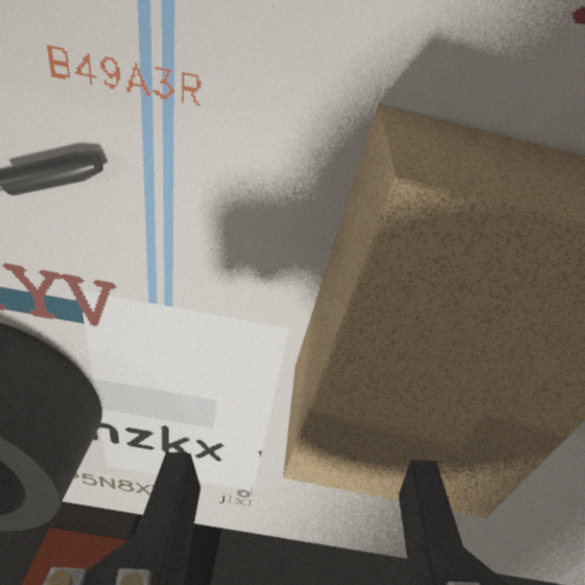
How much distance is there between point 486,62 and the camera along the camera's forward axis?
0.425 ft

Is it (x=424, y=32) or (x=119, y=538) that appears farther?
(x=119, y=538)

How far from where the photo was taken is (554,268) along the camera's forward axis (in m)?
0.103

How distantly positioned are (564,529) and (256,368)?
223 mm

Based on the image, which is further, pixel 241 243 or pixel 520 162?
pixel 241 243

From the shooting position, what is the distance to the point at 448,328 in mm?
116

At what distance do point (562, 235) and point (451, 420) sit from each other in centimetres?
6.6

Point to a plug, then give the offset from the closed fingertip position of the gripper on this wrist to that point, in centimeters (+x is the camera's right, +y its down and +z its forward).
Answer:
[49,172], offset (-8.3, -9.0, 2.7)

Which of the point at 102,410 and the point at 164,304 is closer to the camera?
the point at 164,304

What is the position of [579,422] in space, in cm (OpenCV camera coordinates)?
(8.4, 3.8, 13.4)

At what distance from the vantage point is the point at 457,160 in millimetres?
111

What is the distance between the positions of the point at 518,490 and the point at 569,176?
0.205m

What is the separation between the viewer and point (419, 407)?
0.136m

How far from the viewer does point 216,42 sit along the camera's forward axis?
0.132m

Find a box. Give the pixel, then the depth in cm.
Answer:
(445, 317), 11.4 cm

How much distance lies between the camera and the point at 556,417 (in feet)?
0.436

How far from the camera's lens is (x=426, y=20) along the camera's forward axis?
0.125 meters

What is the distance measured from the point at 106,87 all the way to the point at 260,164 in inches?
2.11

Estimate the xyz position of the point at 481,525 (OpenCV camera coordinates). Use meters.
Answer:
(0.118, 0.146, 0.284)
